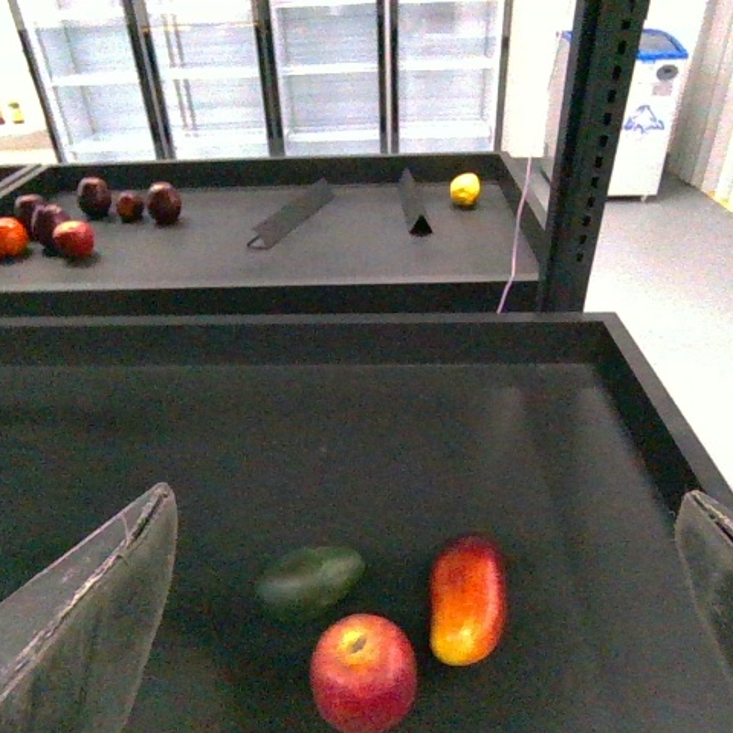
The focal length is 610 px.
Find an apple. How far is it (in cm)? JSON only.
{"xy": [362, 672], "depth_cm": 43.3}
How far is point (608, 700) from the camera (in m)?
0.470
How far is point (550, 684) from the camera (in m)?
0.479
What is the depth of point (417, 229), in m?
1.290
